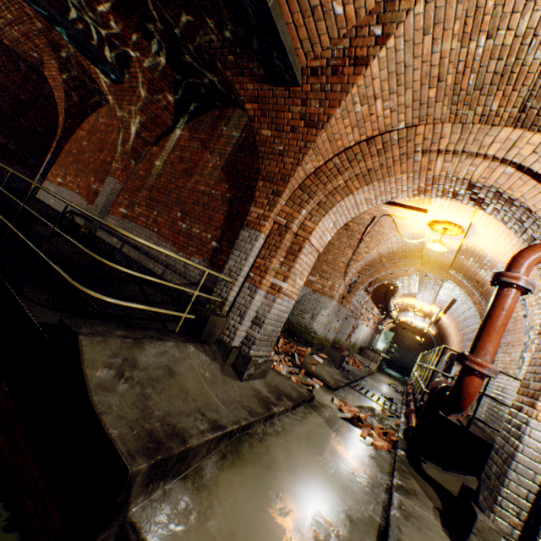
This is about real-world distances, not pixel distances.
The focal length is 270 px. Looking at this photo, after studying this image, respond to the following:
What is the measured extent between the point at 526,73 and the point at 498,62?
12.0 inches

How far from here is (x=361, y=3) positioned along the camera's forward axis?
9.52 ft

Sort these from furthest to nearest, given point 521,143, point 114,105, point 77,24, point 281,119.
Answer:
point 114,105 → point 77,24 → point 281,119 → point 521,143

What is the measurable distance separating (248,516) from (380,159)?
15.2 feet

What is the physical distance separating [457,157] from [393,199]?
3.57 ft

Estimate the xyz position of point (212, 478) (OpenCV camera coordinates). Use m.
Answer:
(-0.54, 1.93, 2.51)

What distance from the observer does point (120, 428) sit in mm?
2150

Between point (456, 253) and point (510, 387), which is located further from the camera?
point (456, 253)

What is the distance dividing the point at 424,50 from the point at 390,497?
5260 millimetres

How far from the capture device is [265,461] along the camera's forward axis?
290cm

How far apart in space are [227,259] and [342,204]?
217 centimetres

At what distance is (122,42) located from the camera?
5.52m

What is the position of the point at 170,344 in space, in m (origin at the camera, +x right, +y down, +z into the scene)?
(-1.29, 0.95, 3.48)

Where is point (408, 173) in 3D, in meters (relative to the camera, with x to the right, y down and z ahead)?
(2.05, -1.44, 4.02)

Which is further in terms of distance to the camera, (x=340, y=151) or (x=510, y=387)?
(x=510, y=387)

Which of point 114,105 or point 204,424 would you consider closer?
point 204,424

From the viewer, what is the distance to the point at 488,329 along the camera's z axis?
2.94 meters

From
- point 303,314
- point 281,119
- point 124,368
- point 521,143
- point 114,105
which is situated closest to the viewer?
point 124,368

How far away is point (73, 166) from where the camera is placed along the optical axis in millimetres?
8984

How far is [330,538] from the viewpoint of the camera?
236 cm

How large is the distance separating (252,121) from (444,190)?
3.33 metres

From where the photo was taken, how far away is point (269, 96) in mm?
4328

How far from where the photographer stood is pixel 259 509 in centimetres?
239
